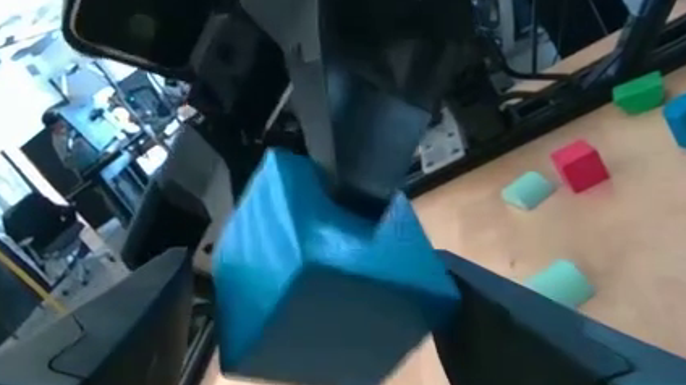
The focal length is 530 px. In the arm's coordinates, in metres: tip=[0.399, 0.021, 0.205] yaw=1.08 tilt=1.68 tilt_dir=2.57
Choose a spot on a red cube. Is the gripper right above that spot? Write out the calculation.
Red cube: pixel (578, 160)
Spot straight below the gripper: (316, 274)
Error right in the picture ≈ 0.179 m
Error up in the picture ≈ 0.314 m
Picture right, in the arm's axes = (cos(yaw), sin(yaw)) = (cos(1.08), sin(1.08)) = (0.471, 0.882)
Picture up, in the arm's axes = (-sin(yaw), cos(yaw)) = (-0.882, 0.471)
Move = error right × picture right + error up × picture up = 0.179 × (0.471, 0.882) + 0.314 × (-0.882, 0.471) = (-0.193, 0.306) m
Goal = tip + move = (0.399, 0.021) + (-0.193, 0.306) = (0.206, 0.327) m
Length of the move = √((-0.193)² + 0.306²) = 0.362 m
Lined up (within 0.02 m)? 0.362 ≥ 0.02, so no
